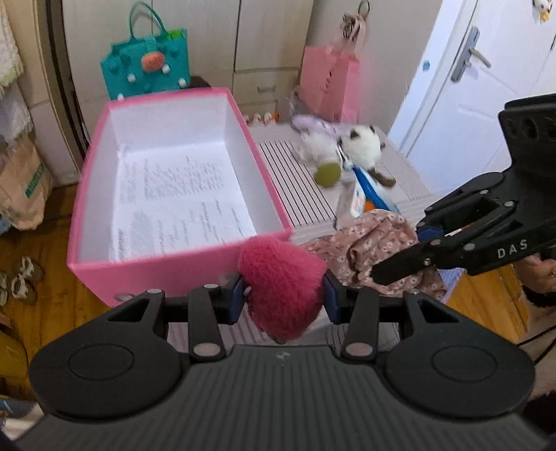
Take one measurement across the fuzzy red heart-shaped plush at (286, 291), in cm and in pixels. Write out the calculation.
True size ≈ 3.7 cm
Endpoints: (251, 287), (322, 296)
Apparent size = √((322 − 251)² + (296 − 287)²) = 72 px
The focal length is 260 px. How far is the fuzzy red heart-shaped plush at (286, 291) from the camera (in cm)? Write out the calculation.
Distance = focal length × true size / apparent size = 260 × 3.7 / 72 = 13.4 cm
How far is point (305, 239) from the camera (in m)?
0.36
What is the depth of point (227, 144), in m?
0.43
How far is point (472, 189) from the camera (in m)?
0.18
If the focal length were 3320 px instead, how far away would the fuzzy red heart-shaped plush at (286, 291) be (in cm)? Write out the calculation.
Distance = focal length × true size / apparent size = 3320 × 3.7 / 72 = 170.6 cm
